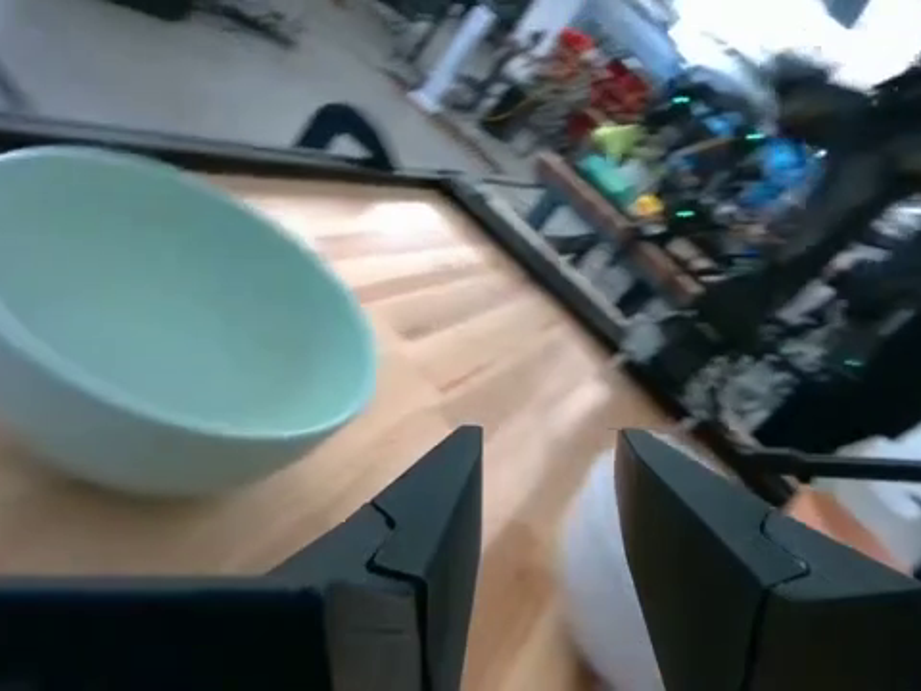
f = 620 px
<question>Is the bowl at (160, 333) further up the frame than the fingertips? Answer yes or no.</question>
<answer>Yes.</answer>
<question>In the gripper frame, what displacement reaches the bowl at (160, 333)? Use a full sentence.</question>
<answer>Measured from the fingertips in the end effector's frame, the bowl at (160, 333) lies 17.0 cm left, 3.5 cm down and 17.6 cm forward.</answer>
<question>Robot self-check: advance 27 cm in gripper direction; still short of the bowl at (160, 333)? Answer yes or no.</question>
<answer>No.</answer>
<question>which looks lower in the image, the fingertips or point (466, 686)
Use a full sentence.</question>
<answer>In the image, point (466, 686) appears lower than the fingertips.</answer>
